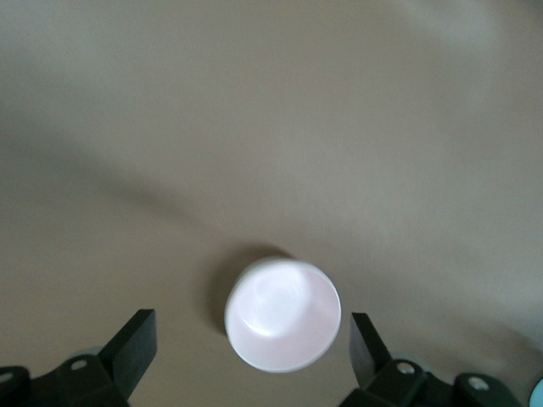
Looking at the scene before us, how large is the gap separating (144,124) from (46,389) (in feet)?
0.857

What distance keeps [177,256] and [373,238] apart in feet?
0.731

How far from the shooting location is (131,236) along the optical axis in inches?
13.07

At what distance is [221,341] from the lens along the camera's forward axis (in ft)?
1.217

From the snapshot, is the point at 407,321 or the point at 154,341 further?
the point at 407,321

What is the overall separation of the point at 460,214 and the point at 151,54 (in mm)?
390

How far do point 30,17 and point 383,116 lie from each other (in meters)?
0.346

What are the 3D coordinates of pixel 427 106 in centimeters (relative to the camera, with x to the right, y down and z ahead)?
(17.3, -11.4, 37.0)

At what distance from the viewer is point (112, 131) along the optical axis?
31.2cm

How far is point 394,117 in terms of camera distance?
1.196ft

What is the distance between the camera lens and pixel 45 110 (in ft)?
0.976

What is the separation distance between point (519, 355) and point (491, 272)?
0.472 ft

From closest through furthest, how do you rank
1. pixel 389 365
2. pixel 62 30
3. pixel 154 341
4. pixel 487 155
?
1. pixel 389 365
2. pixel 154 341
3. pixel 62 30
4. pixel 487 155

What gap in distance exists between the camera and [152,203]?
330 millimetres

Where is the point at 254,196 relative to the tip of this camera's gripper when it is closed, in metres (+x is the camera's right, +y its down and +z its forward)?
(-0.010, -0.074, 0.186)

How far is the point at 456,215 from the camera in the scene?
403mm

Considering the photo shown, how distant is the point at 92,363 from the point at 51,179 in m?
0.265

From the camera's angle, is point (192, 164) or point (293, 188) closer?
point (192, 164)

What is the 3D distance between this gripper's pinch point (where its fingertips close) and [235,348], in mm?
171

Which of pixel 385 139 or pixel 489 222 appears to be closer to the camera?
pixel 385 139

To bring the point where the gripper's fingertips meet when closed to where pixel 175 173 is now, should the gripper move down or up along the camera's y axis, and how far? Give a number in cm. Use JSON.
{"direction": "up", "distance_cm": 9.6}

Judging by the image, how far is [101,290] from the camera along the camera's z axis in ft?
1.099

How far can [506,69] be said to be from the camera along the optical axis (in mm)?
379

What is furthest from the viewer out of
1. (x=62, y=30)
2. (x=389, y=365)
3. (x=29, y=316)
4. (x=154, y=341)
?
(x=29, y=316)

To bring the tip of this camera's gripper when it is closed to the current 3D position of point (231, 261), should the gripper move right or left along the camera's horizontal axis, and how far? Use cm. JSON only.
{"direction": "left", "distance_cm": 3.6}

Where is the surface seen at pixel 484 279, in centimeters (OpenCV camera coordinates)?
(27.7, 9.5, 42.8)

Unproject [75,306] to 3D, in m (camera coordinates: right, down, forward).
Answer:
(-0.202, 0.101, 0.332)
